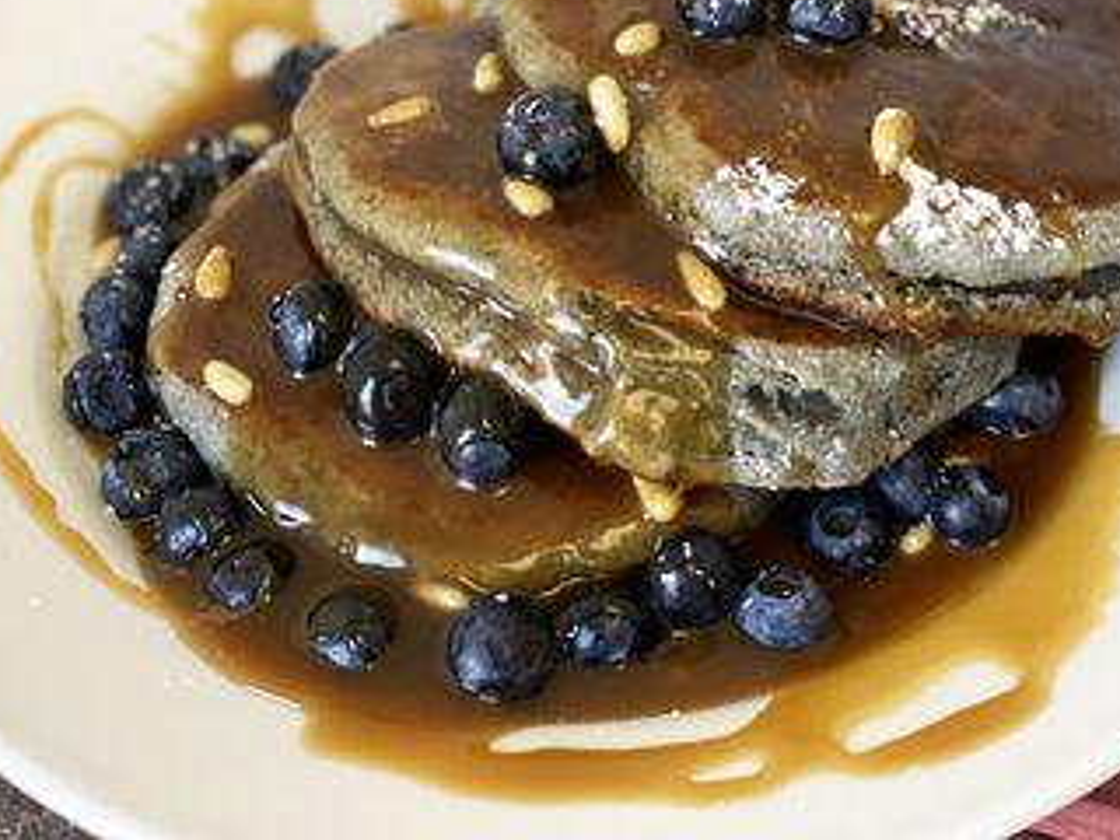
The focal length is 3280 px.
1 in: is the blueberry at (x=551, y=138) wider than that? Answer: no
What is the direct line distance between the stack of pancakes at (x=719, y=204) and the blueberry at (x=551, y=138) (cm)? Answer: 2.9 cm or so.
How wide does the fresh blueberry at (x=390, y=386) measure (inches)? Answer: Something like 0.6 in.
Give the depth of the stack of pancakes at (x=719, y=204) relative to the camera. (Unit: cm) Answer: Its depth is about 53.0 cm.
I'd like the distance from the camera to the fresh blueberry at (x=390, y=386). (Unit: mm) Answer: Roughly 532 mm.
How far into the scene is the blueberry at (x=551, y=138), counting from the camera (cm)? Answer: The depth is 53.2 cm.
